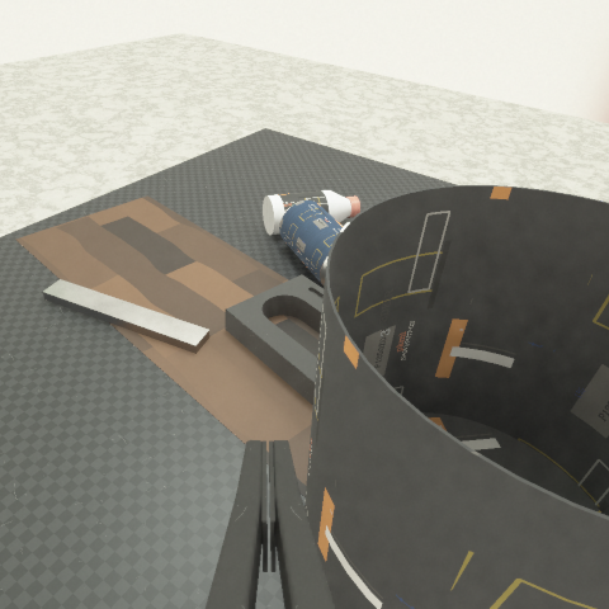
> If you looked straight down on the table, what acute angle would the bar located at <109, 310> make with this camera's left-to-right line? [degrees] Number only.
21
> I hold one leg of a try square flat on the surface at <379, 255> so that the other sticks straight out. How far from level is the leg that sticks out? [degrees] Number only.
2
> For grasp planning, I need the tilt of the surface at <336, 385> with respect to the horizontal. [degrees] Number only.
88
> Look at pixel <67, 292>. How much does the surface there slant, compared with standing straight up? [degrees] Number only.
89
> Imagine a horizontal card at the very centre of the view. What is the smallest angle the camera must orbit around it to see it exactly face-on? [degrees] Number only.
53
